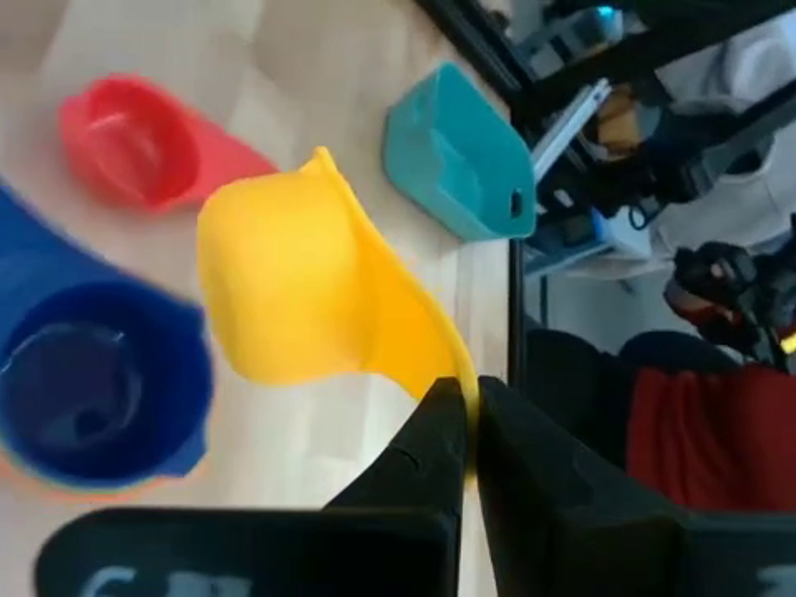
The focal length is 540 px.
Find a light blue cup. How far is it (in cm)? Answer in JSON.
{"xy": [455, 150], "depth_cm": 51.6}
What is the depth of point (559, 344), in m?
0.93
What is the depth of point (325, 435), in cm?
33.8
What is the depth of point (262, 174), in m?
0.32
